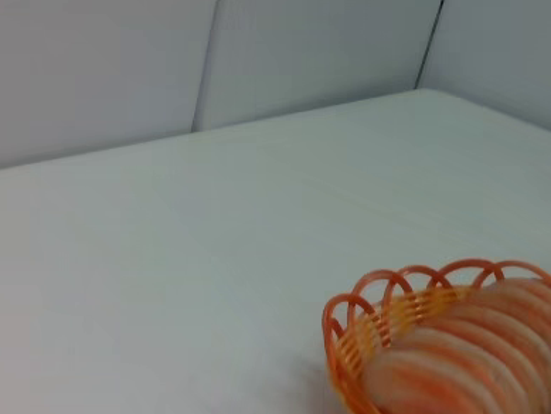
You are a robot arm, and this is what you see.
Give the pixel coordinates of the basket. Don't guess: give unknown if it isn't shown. x=376, y=321
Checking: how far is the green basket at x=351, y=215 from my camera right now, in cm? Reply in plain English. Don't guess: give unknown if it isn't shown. unknown
